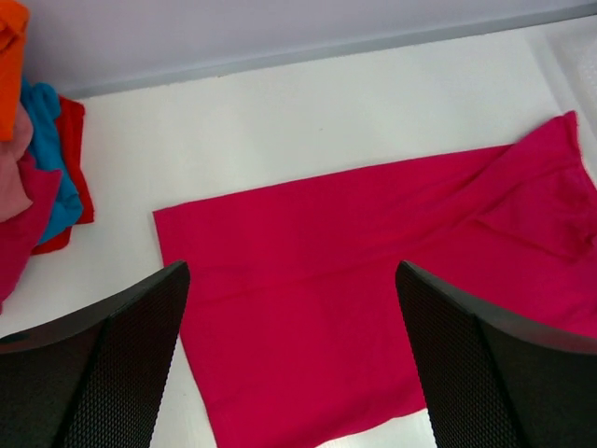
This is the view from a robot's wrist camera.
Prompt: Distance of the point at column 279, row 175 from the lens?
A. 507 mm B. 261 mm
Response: A

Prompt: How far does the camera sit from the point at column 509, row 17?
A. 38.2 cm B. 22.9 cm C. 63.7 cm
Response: C

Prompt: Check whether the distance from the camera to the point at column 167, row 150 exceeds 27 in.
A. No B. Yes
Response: A

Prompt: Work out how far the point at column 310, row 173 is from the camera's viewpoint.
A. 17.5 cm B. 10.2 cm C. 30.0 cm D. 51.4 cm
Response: D

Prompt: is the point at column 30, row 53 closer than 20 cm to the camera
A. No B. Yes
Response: A

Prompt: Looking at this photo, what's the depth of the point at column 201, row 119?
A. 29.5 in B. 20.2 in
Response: B

